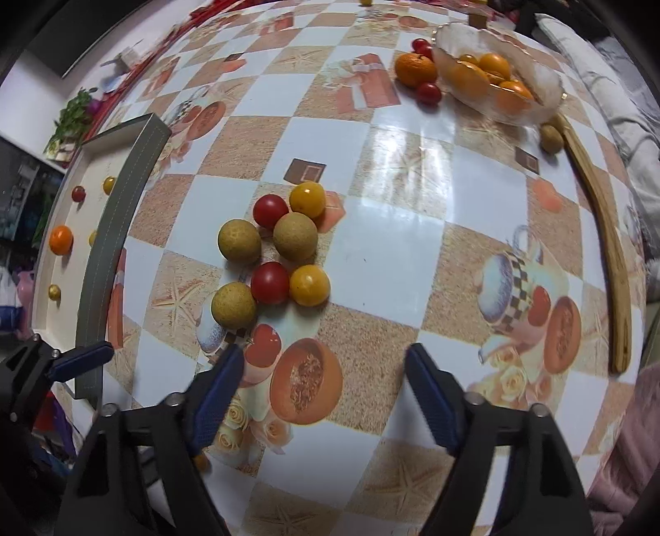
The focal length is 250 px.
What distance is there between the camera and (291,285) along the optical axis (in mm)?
132

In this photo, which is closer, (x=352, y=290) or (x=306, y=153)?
(x=352, y=290)

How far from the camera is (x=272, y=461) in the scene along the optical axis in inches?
5.14

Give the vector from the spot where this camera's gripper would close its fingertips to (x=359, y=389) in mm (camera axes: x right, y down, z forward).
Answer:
(19, 23, 2)

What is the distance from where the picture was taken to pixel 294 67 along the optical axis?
0.187 m

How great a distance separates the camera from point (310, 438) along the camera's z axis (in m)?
0.130

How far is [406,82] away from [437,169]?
3.54 inches

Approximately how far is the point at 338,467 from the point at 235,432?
7.0cm

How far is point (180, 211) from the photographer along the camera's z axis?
174 millimetres

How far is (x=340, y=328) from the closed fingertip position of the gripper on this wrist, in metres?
0.016

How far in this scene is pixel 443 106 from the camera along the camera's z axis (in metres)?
0.153

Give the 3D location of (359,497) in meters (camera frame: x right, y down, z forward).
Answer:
(0.023, 0.138, 0.117)

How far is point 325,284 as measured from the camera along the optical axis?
0.131 m

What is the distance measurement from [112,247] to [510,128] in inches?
14.30

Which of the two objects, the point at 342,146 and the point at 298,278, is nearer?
the point at 298,278

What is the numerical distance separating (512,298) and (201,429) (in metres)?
0.169

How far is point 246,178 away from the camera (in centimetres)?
16.7

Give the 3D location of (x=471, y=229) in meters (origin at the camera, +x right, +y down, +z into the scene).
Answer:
(0.090, -0.032, 0.134)

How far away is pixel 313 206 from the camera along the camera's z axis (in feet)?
0.453

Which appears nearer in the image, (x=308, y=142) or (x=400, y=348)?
(x=400, y=348)

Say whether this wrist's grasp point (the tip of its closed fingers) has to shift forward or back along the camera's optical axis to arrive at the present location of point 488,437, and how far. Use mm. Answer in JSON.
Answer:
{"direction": "back", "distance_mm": 78}

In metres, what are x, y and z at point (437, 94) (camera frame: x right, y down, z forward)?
(0.087, -0.144, 0.141)

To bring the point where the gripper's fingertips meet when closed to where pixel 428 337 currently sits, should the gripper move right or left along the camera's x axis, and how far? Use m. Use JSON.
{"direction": "right", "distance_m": 0.056}

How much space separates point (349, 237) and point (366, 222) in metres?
0.014

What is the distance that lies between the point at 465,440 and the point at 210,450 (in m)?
0.166
